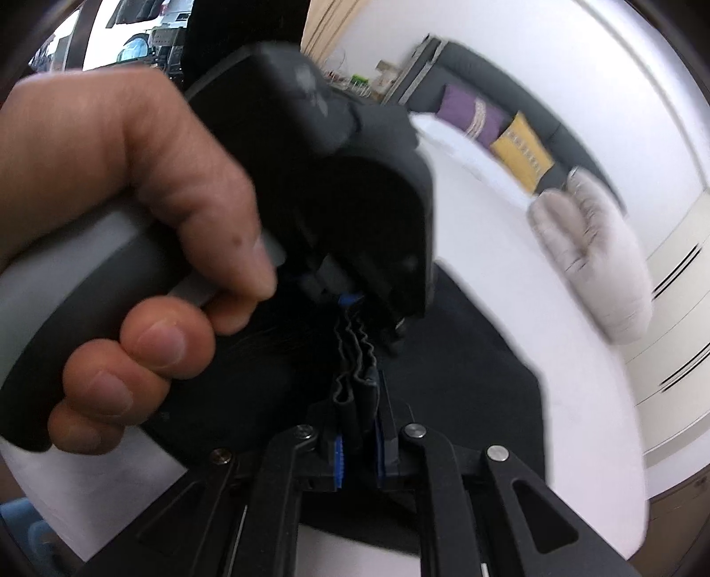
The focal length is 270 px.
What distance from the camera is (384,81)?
1513 mm

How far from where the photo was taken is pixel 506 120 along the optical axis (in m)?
1.299

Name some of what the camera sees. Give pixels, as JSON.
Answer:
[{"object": "pants", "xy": [466, 355]}]

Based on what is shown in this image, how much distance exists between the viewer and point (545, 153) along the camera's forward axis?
4.520 feet

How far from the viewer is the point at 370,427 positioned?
9.3 centimetres

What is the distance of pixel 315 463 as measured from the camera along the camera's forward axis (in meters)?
0.073

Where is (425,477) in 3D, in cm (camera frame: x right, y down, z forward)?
(2.0, 4.7, 6.3)

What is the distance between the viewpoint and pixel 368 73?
5.005ft

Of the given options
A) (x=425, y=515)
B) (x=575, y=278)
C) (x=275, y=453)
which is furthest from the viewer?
(x=575, y=278)

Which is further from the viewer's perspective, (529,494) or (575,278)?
(575,278)

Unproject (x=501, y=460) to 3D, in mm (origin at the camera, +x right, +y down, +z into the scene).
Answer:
(46, 47, 66)

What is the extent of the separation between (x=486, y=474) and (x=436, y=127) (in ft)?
5.000

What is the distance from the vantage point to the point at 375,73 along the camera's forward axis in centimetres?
150.7

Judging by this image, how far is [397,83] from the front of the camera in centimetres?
148.3

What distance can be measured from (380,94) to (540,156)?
4.098 ft

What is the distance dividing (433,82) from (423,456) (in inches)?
85.41

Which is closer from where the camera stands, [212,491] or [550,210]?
[212,491]

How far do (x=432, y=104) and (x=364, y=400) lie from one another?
2.061 metres
